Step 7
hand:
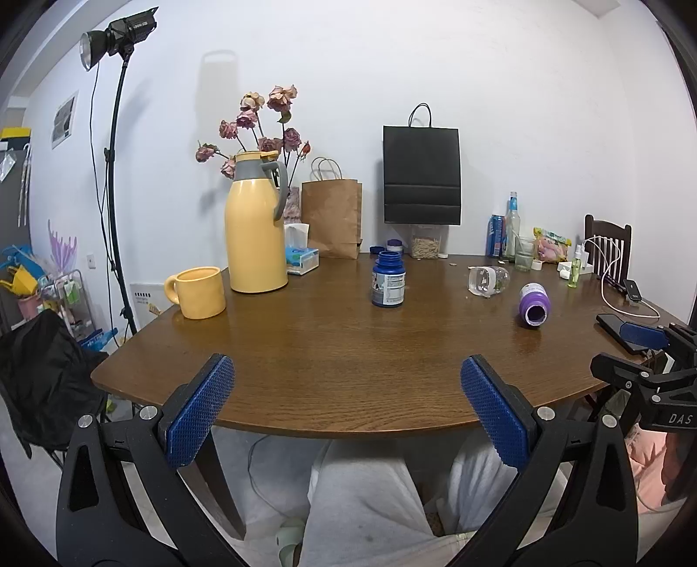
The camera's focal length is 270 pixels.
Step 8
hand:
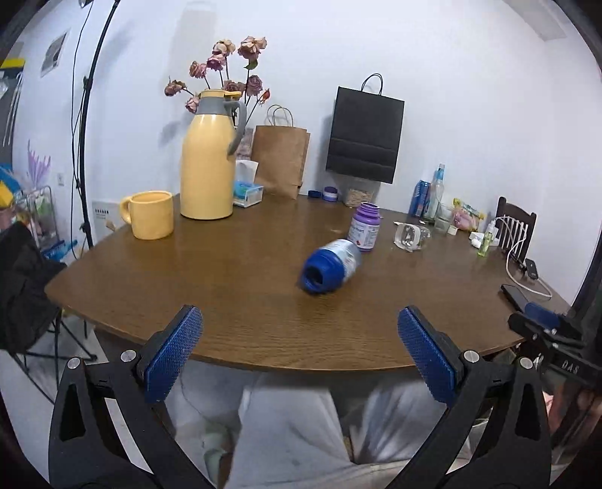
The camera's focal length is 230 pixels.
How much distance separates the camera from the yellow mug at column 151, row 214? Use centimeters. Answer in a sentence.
I'd say 36.5 centimeters.

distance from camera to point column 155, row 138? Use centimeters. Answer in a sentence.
It's roughly 80.6 centimeters from the lens.

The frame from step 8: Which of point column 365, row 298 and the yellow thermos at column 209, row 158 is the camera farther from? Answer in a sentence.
The yellow thermos at column 209, row 158 sits farther back.

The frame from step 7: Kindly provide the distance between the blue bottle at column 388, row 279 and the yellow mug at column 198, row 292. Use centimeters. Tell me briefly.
approx 34.0 centimeters

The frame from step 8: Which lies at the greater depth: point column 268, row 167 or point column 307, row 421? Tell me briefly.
Point column 268, row 167.

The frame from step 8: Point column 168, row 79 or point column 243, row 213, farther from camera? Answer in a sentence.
It would be point column 168, row 79.

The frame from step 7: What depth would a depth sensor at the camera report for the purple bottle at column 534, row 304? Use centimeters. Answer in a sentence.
Its depth is about 37.6 centimeters.

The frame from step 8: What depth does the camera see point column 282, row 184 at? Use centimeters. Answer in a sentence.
The depth is 82.0 centimeters.

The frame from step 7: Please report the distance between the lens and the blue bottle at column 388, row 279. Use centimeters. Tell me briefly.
Maybe 47.8 centimeters.

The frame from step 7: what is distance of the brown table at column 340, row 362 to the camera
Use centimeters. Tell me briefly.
Around 33.5 centimeters.

